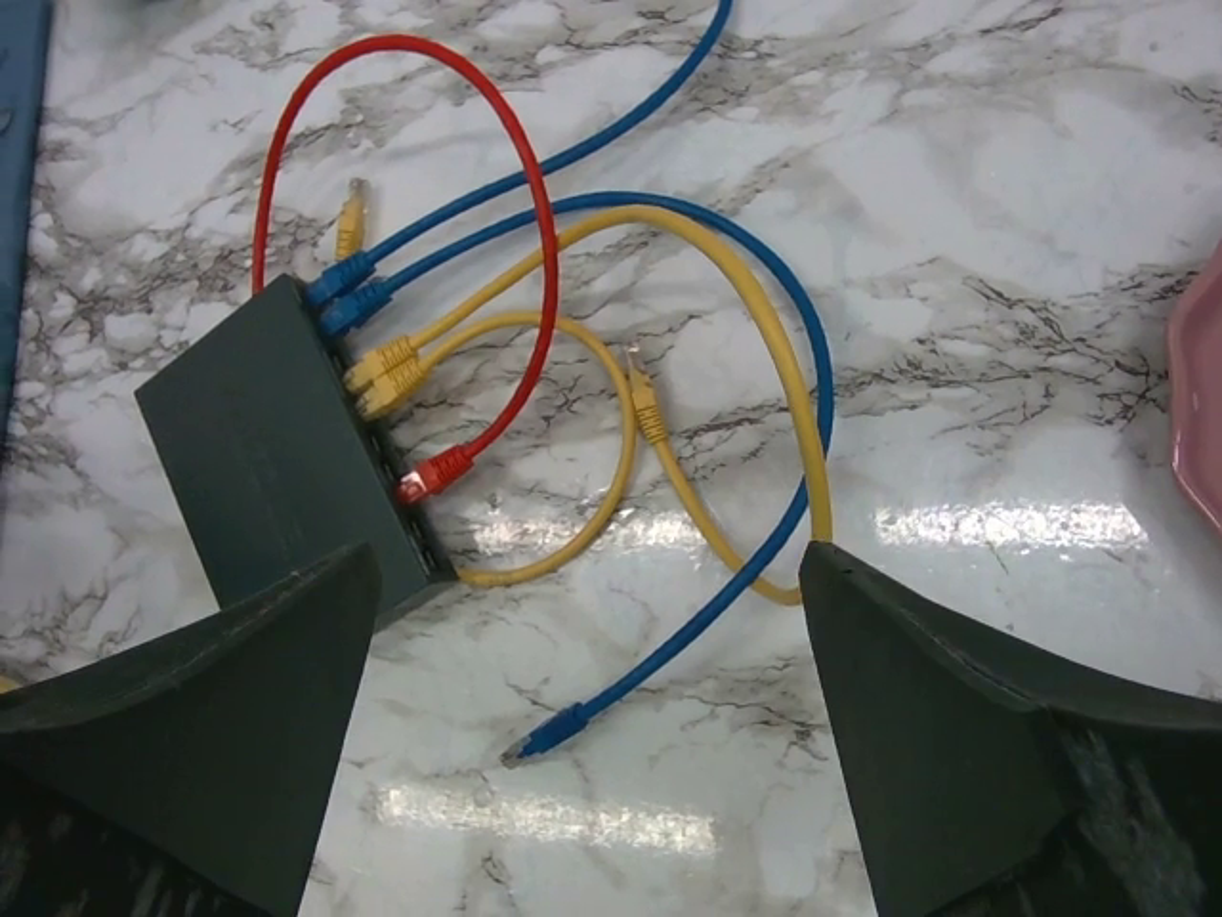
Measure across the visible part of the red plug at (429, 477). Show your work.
Real size ~ 3.5 cm
Opposite edges: (398, 493), (471, 456)
Size in the image = sqrt((471 - 398)**2 + (493 - 456)**2) = 82 px
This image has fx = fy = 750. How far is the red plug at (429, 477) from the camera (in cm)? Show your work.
Distance from the camera = focal length * real size / size in the image = 750 * 3.5 / 82 = 32.0 cm
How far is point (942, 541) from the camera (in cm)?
27.5
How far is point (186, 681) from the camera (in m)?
0.08
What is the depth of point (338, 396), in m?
0.32
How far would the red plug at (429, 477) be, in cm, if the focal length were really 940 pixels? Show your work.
Distance from the camera = focal length * real size / size in the image = 940 * 3.5 / 82 = 40.1 cm
